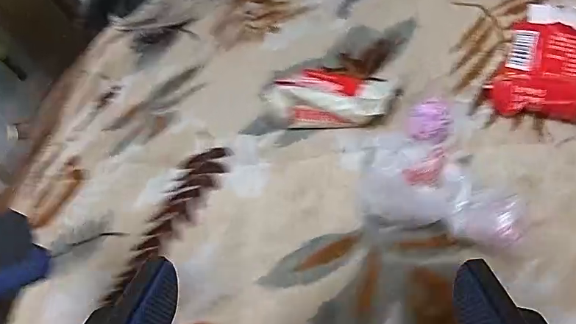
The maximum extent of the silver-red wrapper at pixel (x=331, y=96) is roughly 10.5 cm.
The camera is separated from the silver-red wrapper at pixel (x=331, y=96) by 32.7 cm.
